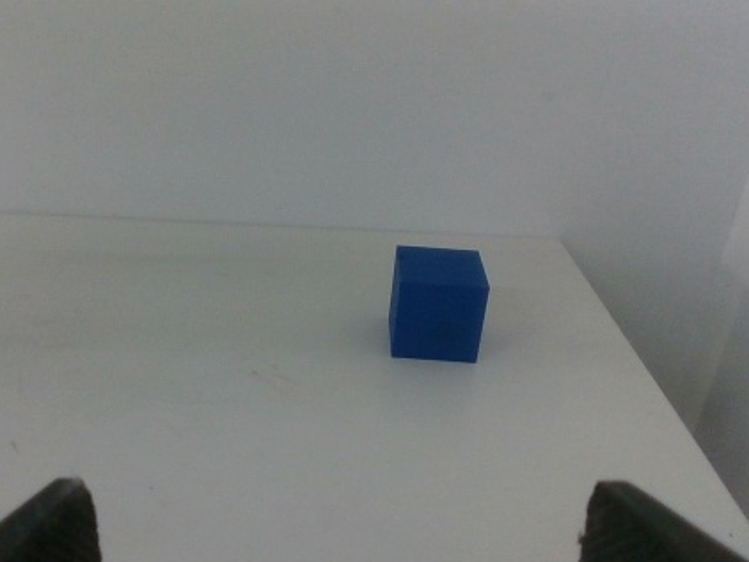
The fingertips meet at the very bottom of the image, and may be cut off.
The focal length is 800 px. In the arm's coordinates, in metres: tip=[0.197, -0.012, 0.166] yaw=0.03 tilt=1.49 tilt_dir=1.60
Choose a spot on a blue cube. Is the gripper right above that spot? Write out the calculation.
Blue cube: pixel (437, 309)
Where the gripper would land: below the image
Offset right in the image: about 0.073 m
Offset up in the image: about 0.323 m
Image right, in the arm's axes = (cos(yaw), sin(yaw)) = (cos(0.03), sin(0.03)) = (1.000, 0.030)
Image up, in the arm's axes = (-sin(yaw), cos(yaw)) = (-0.030, 1.000)
Move = offset right * image right + offset up * image up = 0.073 * (1.000, 0.030) + 0.323 * (-0.030, 1.000) = (0.063, 0.325) m
Target = tip + move = (0.197, -0.012) + (0.063, 0.325) = (0.260, 0.313) m
Distance to move = sqrt(0.063^2 + 0.325^2) = 0.331 m
Lined up (within 0.02 m)? 0.331 >= 0.02, so no
